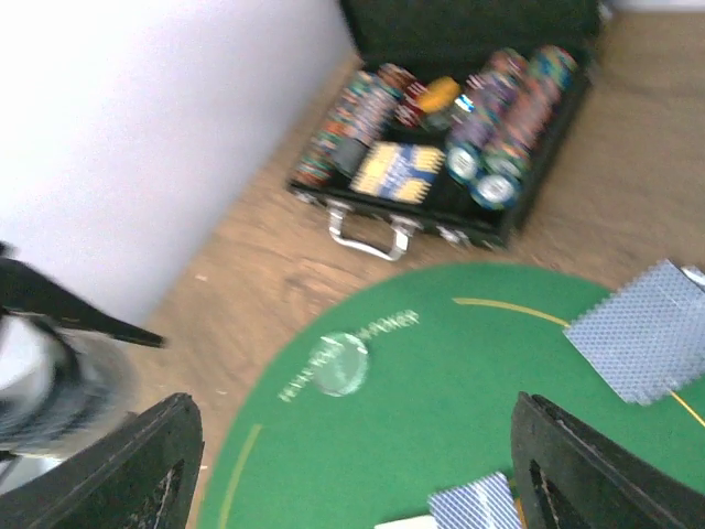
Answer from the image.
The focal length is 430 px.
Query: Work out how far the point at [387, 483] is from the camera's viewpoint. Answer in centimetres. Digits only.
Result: 34.2
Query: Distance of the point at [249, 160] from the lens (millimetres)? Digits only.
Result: 723
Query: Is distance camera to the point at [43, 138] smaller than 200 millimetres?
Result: No.
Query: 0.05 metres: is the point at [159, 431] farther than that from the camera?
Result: Yes.
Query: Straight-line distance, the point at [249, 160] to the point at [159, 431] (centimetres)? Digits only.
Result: 69.4
